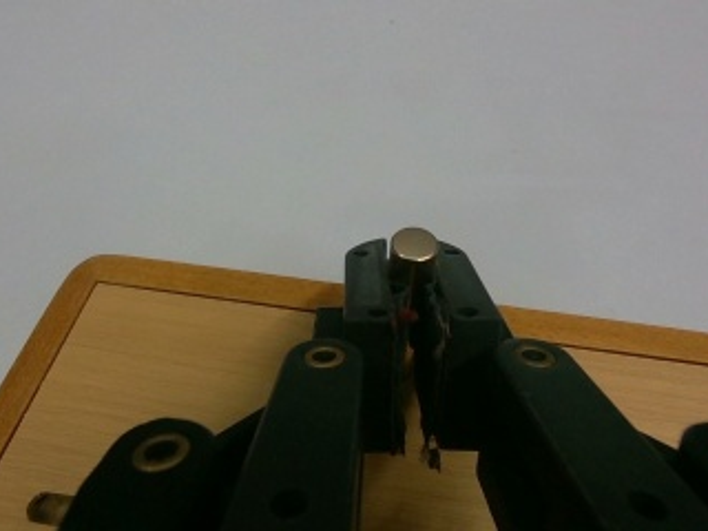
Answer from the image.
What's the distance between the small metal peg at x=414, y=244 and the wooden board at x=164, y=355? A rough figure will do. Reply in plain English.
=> Going straight from the small metal peg at x=414, y=244 to the wooden board at x=164, y=355 covers 66 mm.
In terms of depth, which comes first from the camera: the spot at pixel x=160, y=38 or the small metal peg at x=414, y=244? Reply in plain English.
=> In this photo, of the spot at pixel x=160, y=38 and the small metal peg at x=414, y=244, the one closer to the camera is the small metal peg at x=414, y=244.
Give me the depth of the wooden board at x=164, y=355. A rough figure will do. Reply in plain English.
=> The depth of the wooden board at x=164, y=355 is 112 mm.
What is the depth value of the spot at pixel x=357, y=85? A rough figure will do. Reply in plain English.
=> In this image, the depth of the spot at pixel x=357, y=85 is roughly 207 mm.
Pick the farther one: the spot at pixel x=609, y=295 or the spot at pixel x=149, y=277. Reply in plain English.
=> Checking the spot at pixel x=609, y=295 against the spot at pixel x=149, y=277, the farther from the camera turns out to be the spot at pixel x=609, y=295.
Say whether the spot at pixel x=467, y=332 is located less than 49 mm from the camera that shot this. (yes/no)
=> no
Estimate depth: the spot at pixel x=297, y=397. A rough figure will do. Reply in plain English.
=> From the look of it, the spot at pixel x=297, y=397 is 62 mm from the camera.
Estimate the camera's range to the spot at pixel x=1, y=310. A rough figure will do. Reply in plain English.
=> The spot at pixel x=1, y=310 has a depth from the camera of 140 mm.
